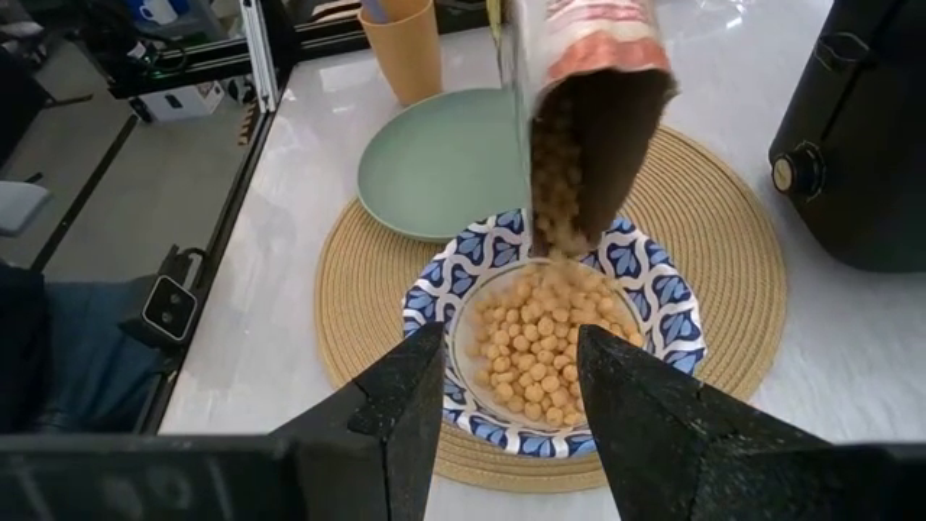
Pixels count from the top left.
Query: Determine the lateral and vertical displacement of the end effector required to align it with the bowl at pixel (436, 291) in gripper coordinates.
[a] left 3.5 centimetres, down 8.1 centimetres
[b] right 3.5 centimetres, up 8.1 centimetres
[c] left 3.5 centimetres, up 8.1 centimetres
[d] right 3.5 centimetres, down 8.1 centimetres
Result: a
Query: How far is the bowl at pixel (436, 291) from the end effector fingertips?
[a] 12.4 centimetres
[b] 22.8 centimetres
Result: b
